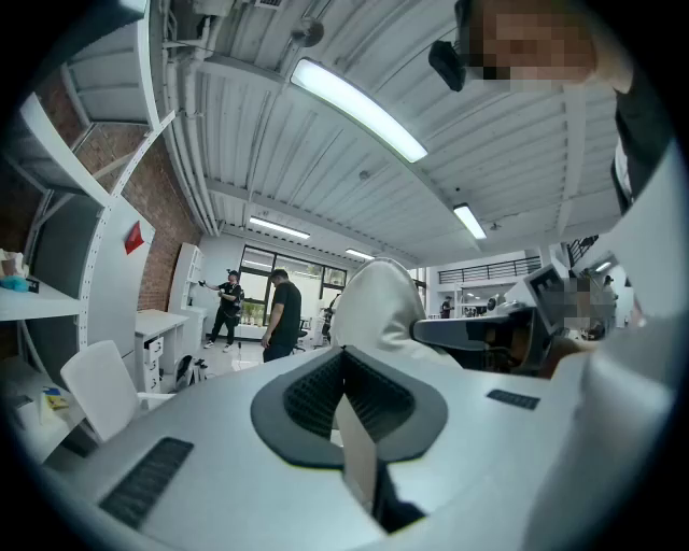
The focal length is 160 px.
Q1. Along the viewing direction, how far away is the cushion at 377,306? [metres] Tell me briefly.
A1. 0.20 m.

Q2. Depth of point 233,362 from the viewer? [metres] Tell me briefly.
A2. Approximately 2.16 m.

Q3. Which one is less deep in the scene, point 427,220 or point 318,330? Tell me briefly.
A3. Point 427,220 is nearer the lens.

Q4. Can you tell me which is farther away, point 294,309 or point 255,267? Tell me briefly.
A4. Point 255,267 lies farther out.

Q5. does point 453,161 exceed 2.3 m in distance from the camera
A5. no

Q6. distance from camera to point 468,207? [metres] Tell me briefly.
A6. I'd say 1.60 m.

